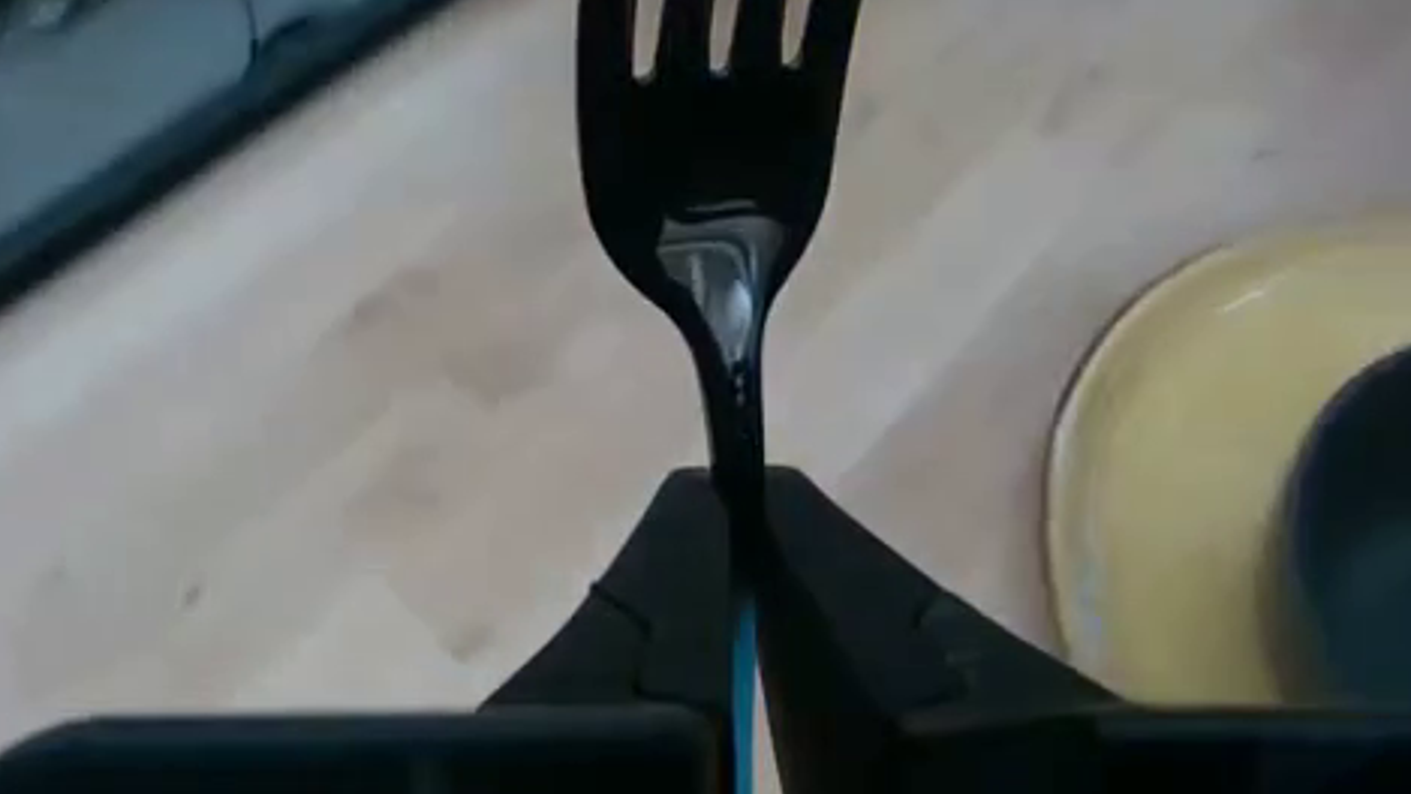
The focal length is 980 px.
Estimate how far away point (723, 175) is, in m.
0.094
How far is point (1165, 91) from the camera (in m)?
0.401
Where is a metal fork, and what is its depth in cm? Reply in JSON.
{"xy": [708, 142], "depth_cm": 9.4}
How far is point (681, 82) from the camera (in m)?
0.092
